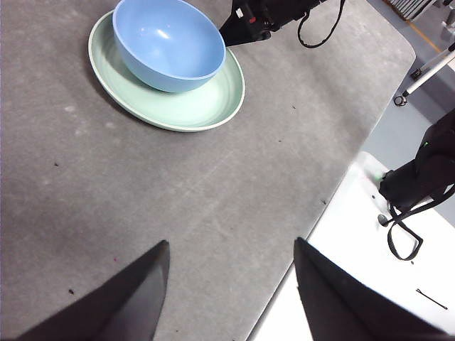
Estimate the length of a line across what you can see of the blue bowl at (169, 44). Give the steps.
Physical size ≈ 13.3 cm
Opposite edges: (116, 46), (224, 46)
Size in the image = 224 - 116 = 108 px
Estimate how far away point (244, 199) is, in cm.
39.3
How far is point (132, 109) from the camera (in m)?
0.358
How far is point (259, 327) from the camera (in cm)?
33.1
